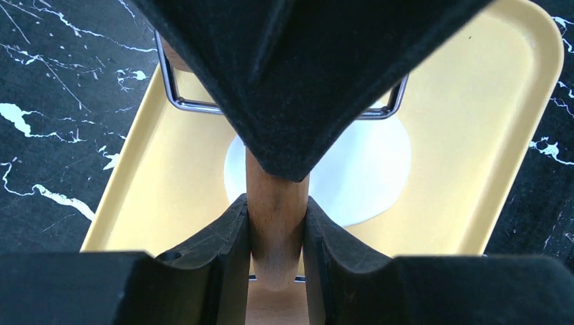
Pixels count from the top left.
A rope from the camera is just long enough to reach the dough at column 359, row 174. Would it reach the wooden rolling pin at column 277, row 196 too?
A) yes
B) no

A

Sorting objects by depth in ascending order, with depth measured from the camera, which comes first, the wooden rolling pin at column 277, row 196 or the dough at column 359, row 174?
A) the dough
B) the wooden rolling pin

B

